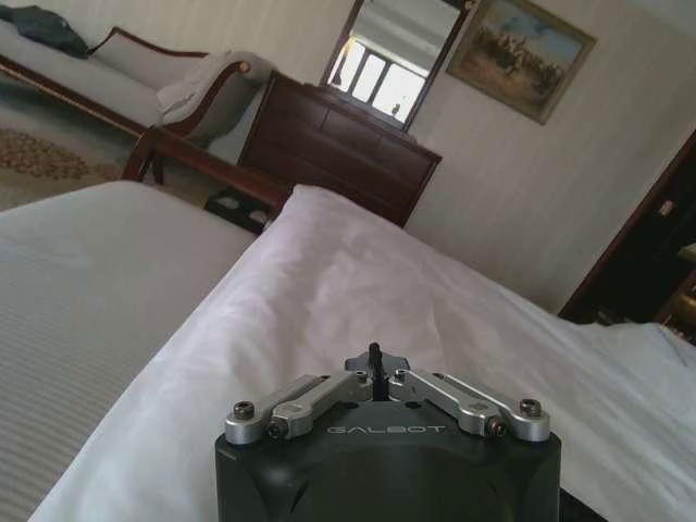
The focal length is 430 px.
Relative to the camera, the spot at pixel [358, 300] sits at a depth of 2.4 ft.
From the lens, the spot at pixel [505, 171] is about 10.3 ft away.
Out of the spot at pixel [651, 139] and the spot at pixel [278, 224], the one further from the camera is the spot at pixel [651, 139].
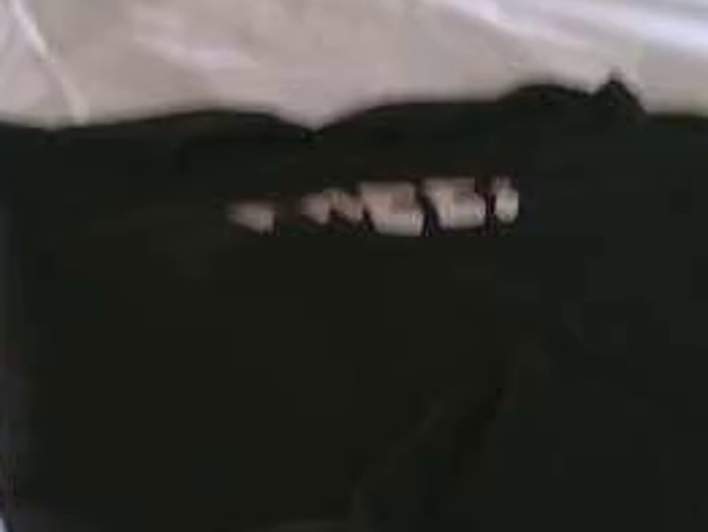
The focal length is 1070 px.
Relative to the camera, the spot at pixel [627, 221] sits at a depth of 2.1 ft.
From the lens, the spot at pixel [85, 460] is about 1.4 ft away.
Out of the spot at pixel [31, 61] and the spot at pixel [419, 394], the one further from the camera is the spot at pixel [31, 61].
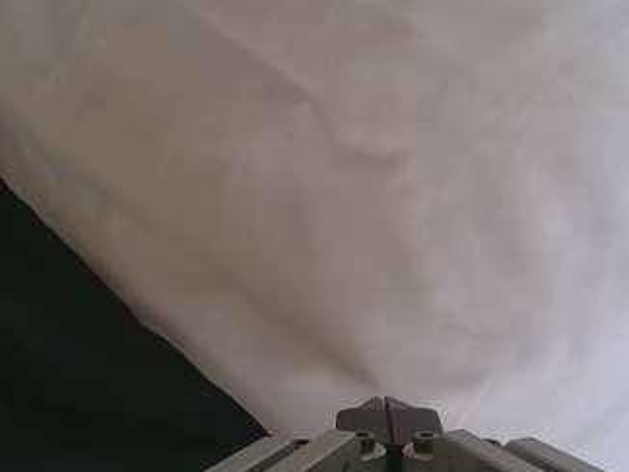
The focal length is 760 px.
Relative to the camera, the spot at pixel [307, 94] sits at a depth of 0.8 ft.
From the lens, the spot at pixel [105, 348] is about 0.9 ft away.
